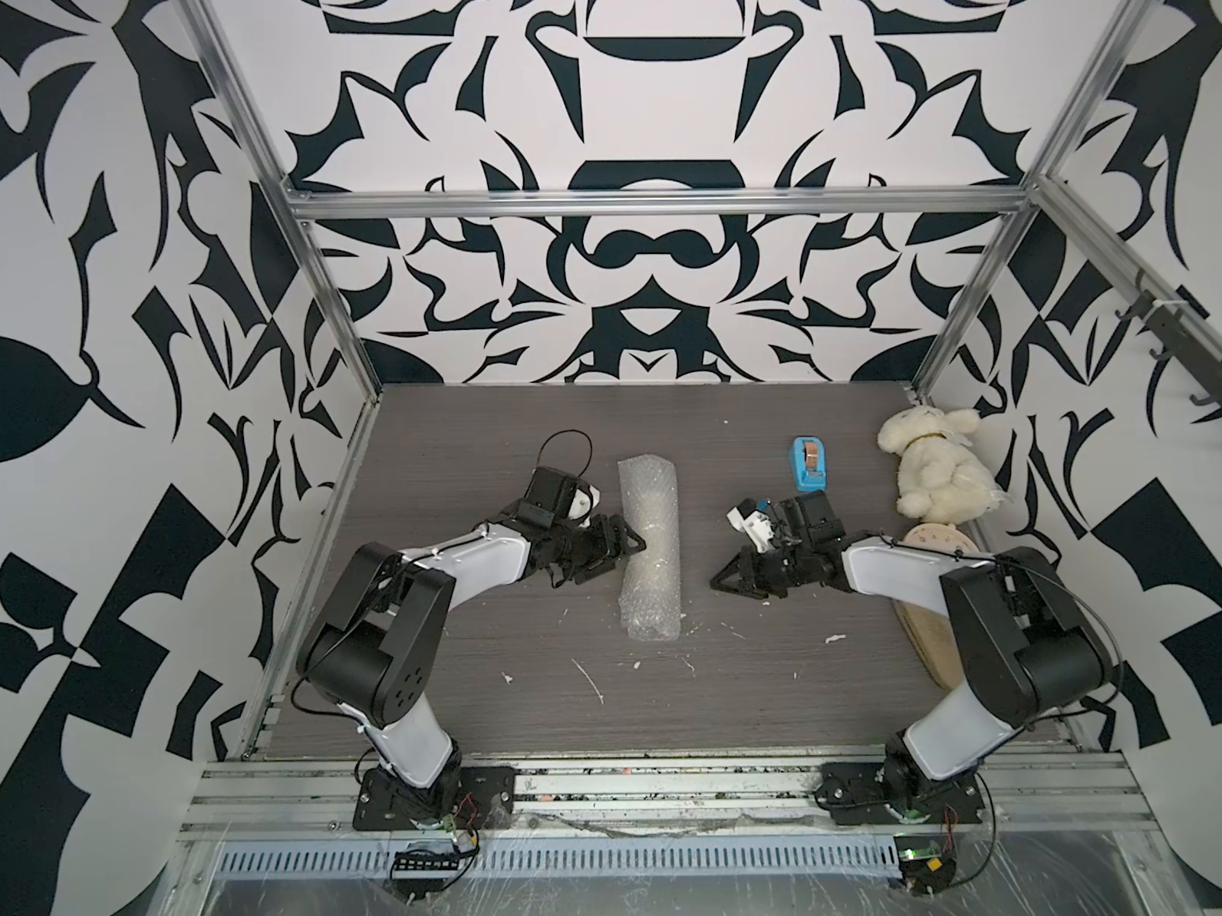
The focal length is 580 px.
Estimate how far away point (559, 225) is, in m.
0.997
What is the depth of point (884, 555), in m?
0.634
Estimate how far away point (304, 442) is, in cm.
99.7
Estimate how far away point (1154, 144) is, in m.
0.735
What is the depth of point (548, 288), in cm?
108.8
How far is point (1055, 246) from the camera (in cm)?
88.2
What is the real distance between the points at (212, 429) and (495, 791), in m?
0.621
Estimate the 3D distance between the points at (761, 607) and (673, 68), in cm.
80.6
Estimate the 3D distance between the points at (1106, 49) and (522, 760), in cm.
123.8
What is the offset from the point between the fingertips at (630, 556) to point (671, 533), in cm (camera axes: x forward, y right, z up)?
2.4, 6.7, 3.3
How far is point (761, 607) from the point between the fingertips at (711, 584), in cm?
9.5
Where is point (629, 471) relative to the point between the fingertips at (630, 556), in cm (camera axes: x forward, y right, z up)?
9.2, 0.0, 13.0
